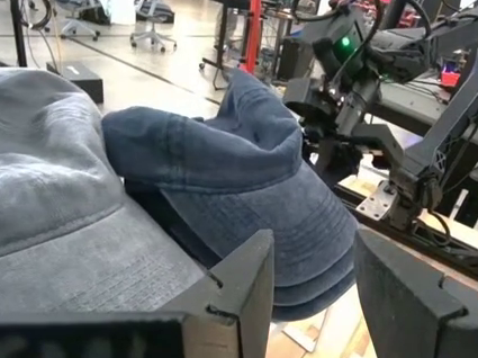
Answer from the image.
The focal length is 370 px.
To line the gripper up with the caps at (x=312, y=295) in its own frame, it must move 5 in down.
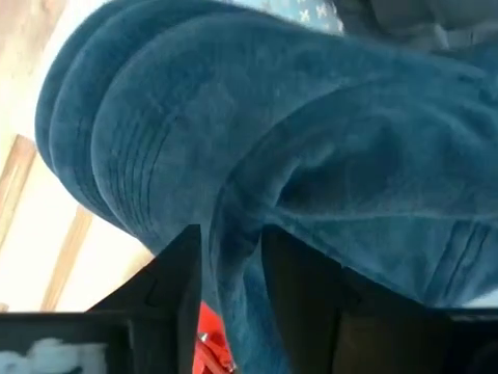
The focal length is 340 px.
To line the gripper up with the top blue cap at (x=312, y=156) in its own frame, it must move 1 in up.
